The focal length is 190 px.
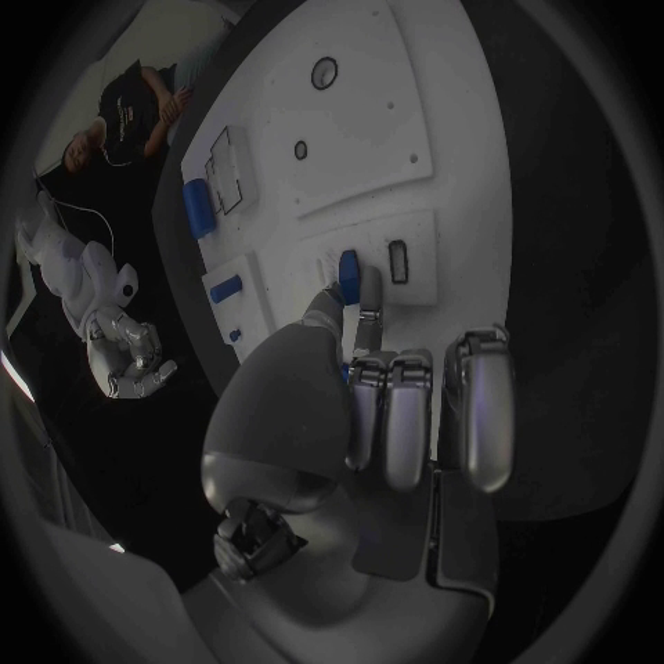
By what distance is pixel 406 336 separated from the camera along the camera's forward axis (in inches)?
5.76

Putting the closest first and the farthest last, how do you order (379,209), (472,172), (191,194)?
1. (472,172)
2. (379,209)
3. (191,194)

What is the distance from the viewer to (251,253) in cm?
19.0

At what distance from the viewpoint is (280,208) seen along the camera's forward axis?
15.4 centimetres

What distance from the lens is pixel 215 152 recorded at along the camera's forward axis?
0.456 feet

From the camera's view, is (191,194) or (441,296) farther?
(191,194)

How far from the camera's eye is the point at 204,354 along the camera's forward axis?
48.6 centimetres

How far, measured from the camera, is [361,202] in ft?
0.394

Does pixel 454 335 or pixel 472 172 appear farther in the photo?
pixel 454 335

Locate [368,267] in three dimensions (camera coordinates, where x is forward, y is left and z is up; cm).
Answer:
(12.7, -2.4, 3.7)

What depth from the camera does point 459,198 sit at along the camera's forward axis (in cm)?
8.8

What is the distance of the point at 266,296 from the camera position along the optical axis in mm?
210

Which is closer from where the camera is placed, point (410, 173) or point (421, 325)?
point (410, 173)

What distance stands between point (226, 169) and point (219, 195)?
3.4cm

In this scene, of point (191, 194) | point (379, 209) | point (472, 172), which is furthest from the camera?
point (191, 194)

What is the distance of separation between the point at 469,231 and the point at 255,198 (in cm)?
18.5

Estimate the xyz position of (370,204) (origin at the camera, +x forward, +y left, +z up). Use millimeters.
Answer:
(118, -25, 73)

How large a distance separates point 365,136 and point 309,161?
0.046m

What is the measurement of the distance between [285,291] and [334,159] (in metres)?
0.117

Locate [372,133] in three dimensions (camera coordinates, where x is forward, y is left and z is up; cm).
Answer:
(9.0, -2.4, 10.0)

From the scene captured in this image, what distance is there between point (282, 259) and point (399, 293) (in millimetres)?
116

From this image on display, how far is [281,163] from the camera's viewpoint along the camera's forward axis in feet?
0.422

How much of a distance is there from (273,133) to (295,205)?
0.064 meters
